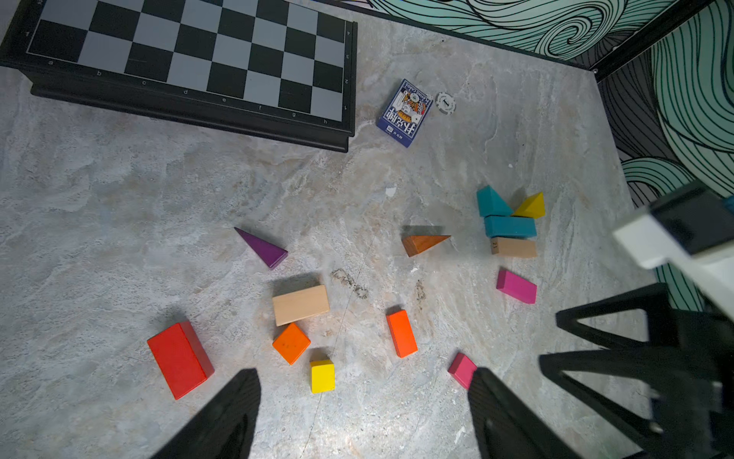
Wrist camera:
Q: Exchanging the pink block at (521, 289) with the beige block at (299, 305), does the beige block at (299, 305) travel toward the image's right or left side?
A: right
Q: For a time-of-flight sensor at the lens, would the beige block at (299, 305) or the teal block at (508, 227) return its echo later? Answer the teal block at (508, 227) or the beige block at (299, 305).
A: the teal block
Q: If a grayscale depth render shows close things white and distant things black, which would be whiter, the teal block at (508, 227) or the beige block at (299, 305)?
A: the beige block
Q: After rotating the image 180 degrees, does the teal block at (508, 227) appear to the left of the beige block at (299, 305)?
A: yes
